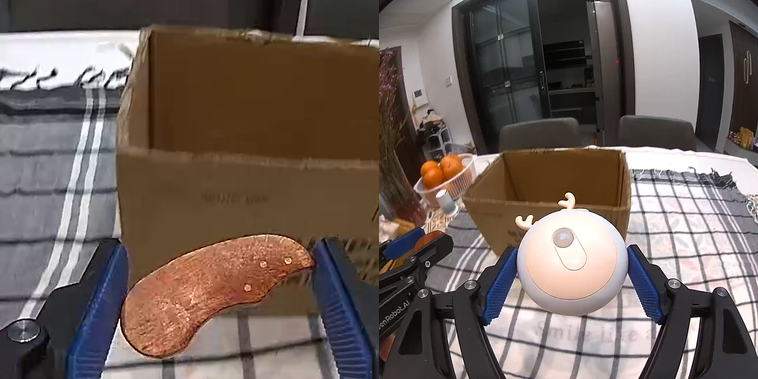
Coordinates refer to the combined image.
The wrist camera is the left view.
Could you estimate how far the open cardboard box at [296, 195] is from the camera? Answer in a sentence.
Seen from the camera, the open cardboard box at [296, 195] lies at a depth of 21.4 cm.

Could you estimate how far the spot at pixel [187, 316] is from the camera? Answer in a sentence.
Seen from the camera, the spot at pixel [187, 316] lies at a depth of 11.2 cm.

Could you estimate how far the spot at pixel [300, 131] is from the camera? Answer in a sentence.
Seen from the camera, the spot at pixel [300, 131] lies at a depth of 36.0 cm.

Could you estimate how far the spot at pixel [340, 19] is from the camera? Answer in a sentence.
Seen from the camera, the spot at pixel [340, 19] lies at a depth of 72.2 cm.

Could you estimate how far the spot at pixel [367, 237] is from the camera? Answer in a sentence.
Seen from the camera, the spot at pixel [367, 237] lies at a depth of 23.7 cm.

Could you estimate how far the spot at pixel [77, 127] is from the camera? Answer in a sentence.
Seen from the camera, the spot at pixel [77, 127] lies at a depth of 46.7 cm.

